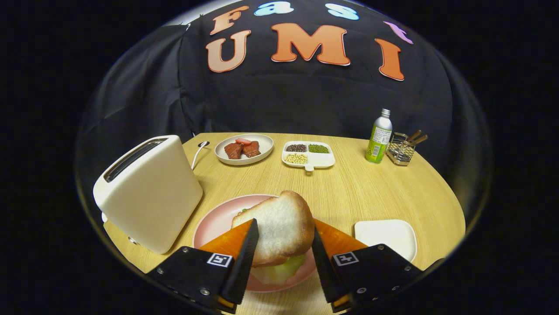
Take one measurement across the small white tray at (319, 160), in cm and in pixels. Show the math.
True size ≈ 17.3 cm
Opposite edges: (281, 155), (334, 157)
Size in pixels = √((334 - 281)² + (157 - 155)²) = 53 px
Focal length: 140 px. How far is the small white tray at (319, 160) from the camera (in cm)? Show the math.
Distance = focal length · true size / size in pixels = 140 · 17.3 / 53 = 45.7 cm
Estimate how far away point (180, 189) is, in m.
0.206
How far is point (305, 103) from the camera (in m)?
0.658
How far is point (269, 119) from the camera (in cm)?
76.4
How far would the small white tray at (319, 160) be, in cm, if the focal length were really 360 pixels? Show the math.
Distance = focal length · true size / size in pixels = 360 · 17.3 / 53 = 117.5 cm
